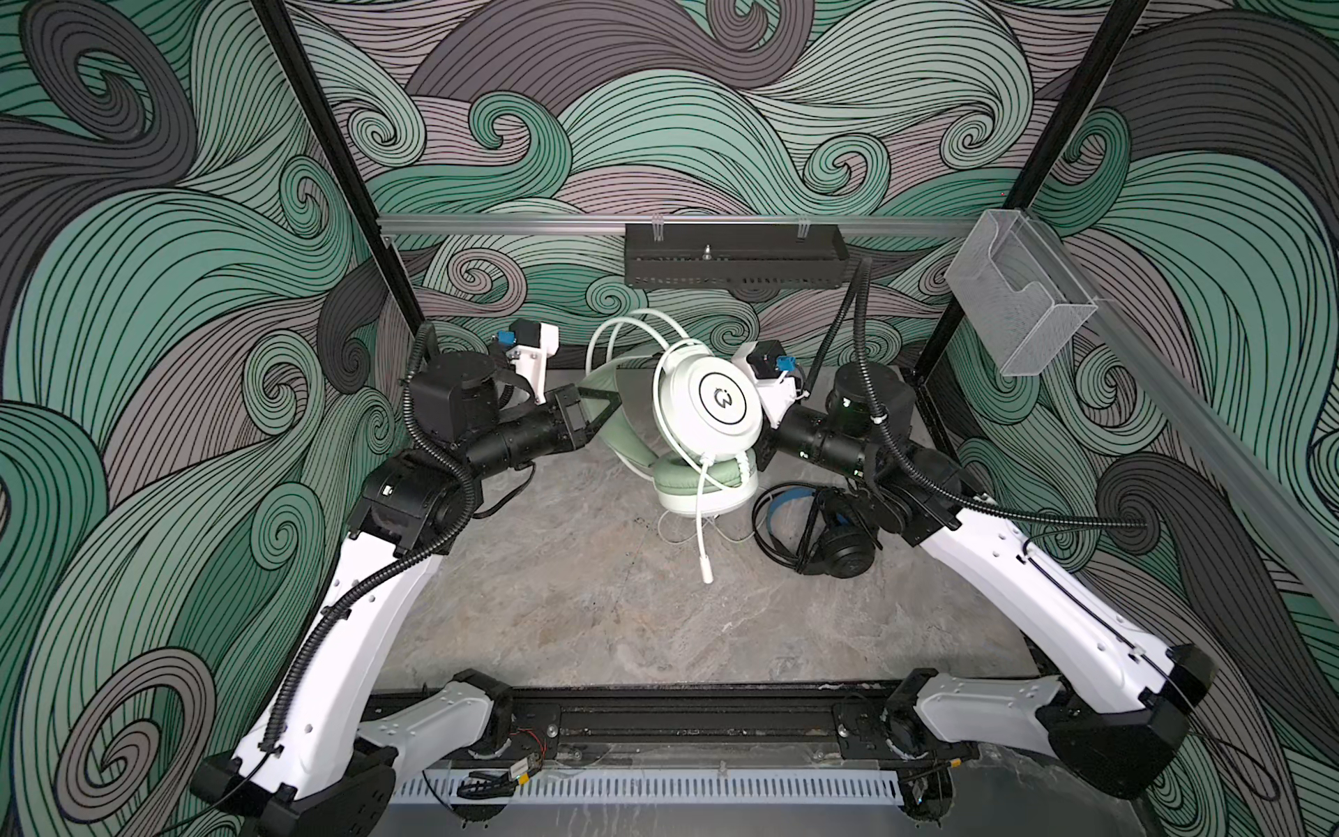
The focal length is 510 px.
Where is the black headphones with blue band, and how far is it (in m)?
(828, 548), 0.867 m
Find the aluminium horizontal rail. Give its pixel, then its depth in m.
(390, 227), 0.972 m
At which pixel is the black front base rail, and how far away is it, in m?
(811, 721), 0.767 m
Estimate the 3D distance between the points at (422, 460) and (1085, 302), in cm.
94.2
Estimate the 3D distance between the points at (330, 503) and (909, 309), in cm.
125.3
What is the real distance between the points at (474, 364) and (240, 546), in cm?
52.4
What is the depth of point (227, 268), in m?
0.666
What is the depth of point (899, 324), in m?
1.203
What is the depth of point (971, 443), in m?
1.111
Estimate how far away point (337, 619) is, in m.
0.382
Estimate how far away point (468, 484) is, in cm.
43.6
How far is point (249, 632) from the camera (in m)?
0.698
